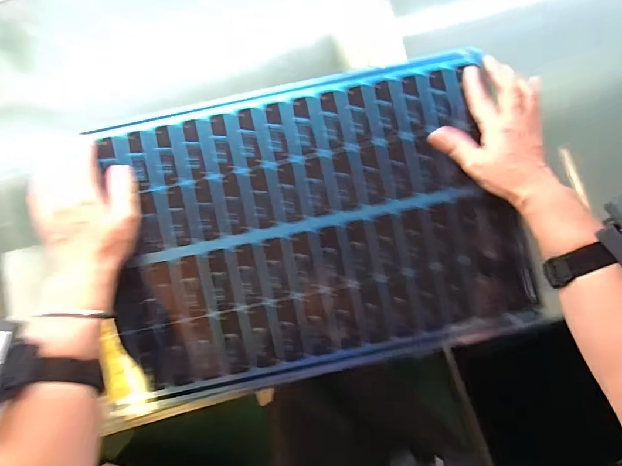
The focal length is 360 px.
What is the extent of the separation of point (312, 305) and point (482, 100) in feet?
0.929

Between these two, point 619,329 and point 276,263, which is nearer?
point 619,329

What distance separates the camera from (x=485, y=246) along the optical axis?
0.391 meters

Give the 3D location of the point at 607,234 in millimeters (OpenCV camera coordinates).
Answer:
(234, 1, 280)

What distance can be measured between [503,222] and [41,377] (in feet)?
1.476

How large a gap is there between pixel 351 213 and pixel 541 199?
181mm

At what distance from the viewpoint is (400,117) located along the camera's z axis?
39.7 centimetres

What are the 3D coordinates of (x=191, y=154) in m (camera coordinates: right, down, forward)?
(-0.132, -0.086, 0.403)

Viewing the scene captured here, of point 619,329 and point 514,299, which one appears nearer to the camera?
point 619,329

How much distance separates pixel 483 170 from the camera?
364 mm

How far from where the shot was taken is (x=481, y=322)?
0.391 m

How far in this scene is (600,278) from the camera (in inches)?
11.14

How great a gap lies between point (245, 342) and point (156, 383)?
104mm

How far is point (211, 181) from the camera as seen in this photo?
0.401m

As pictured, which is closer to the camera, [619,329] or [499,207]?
[619,329]

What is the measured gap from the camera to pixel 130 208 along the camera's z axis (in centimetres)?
38.4

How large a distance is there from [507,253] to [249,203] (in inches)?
11.29

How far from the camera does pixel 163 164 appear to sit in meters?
0.407

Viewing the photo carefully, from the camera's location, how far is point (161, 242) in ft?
1.309

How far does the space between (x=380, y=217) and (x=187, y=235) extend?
0.212 metres

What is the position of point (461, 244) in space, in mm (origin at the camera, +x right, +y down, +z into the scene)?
(164, 12, 392)
